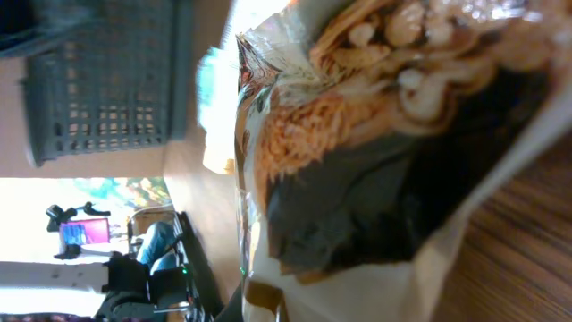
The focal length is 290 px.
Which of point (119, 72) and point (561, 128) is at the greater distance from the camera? point (119, 72)
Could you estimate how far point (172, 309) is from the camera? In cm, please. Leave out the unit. 49.6
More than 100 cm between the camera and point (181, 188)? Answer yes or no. No
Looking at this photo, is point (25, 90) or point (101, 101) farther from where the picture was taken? point (101, 101)
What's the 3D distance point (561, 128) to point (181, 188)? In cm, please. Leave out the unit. 70.8
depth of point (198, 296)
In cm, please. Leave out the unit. 47.8
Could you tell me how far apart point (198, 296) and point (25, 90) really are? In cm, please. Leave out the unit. 46.4
